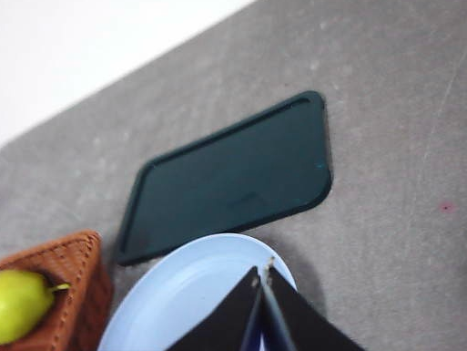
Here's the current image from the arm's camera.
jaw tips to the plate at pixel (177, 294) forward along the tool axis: 22.6 centimeters
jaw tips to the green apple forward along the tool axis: 24.6 centimeters
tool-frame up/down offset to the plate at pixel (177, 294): 15.4 centimeters down
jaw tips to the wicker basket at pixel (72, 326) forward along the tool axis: 19.0 centimeters
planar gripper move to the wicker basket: 16.7 centimeters to the left; 16.3 centimeters down
